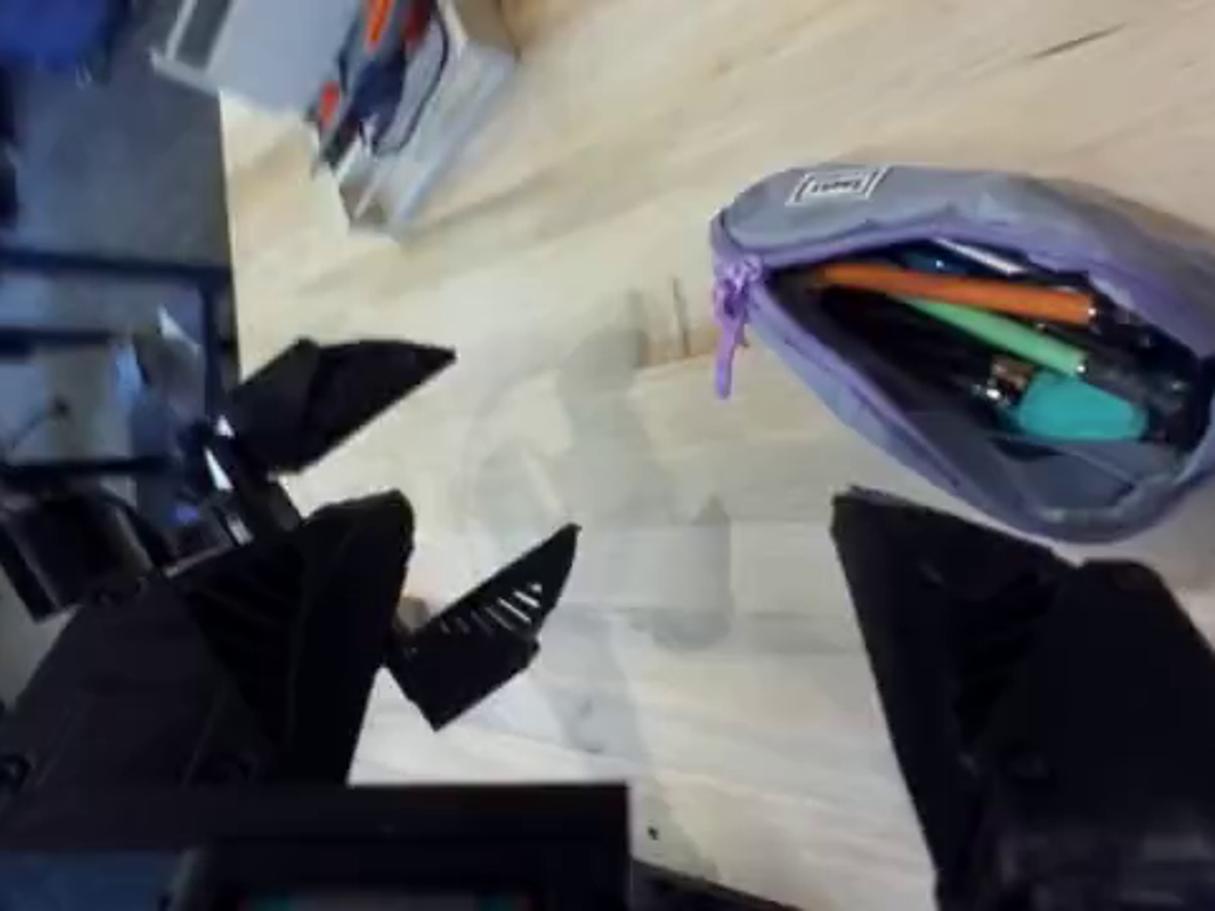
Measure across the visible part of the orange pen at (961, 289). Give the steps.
True size ≈ 10.2 cm
Edges: (825, 268), (1092, 310)
Apparent size = √((1092 - 825)² + (310 - 268)²) = 270 px
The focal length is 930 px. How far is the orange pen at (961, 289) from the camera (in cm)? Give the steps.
Depth = focal length · true size / apparent size = 930 · 10.2 / 270 = 35.1 cm
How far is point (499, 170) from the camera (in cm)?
61.8
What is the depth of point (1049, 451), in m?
0.334
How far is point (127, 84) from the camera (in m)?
3.811
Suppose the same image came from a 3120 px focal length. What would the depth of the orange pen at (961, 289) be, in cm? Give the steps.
Depth = focal length · true size / apparent size = 3120 · 10.2 / 270 = 117.9 cm
